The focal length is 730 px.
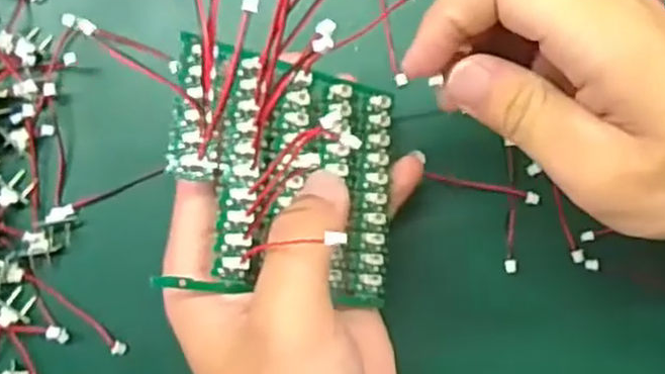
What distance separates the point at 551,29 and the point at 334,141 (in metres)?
0.09

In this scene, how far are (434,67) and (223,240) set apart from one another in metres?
0.09

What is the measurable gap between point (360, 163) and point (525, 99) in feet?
0.24

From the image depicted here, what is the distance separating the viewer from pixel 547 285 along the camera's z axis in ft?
0.99

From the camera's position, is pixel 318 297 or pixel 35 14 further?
pixel 35 14

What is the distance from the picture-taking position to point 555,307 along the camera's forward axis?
11.87 inches

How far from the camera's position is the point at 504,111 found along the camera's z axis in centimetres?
22.4

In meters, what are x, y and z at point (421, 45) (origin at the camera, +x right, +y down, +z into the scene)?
(0.028, -0.043, 0.223)

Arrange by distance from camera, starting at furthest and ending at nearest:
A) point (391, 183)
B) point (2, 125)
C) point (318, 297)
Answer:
point (2, 125) → point (391, 183) → point (318, 297)

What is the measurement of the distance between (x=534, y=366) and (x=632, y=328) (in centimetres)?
4.5

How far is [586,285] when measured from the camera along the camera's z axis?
30.2 centimetres

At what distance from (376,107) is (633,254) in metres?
0.13

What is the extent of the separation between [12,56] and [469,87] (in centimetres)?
19.3

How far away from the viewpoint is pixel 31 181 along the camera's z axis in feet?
1.03

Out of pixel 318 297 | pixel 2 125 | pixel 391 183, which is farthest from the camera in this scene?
pixel 2 125

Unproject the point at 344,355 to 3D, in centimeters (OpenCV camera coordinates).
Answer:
(0.4, 5.1, 22.2)

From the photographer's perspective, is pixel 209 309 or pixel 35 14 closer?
pixel 209 309

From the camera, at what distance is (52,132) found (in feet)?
1.03

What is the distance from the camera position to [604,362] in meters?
0.30

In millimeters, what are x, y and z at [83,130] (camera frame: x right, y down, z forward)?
(-106, -24, 319)

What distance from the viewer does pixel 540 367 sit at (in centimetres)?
29.9

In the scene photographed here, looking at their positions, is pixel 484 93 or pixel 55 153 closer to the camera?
pixel 484 93

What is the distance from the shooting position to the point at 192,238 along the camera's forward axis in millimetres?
240
